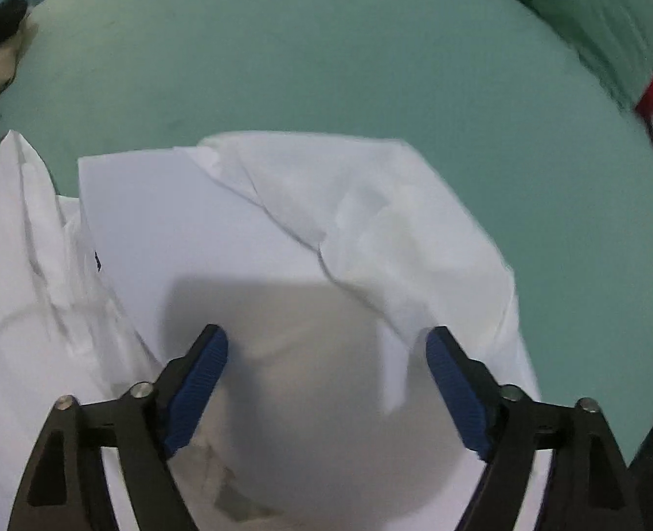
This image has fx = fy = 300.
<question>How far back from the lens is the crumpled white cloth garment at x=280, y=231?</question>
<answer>The depth is 130 mm.</answer>
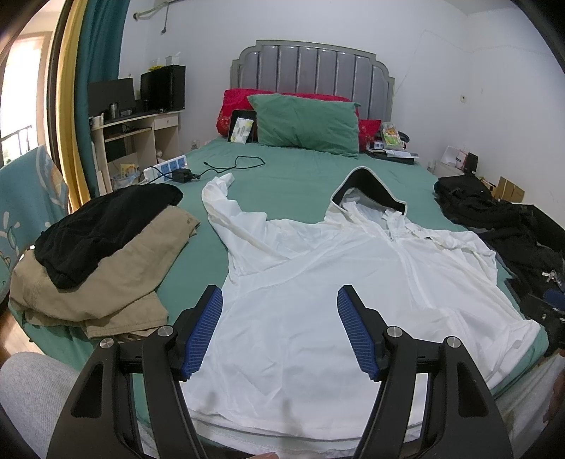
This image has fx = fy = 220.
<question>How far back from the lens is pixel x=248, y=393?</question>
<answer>The depth is 155 mm.</answer>
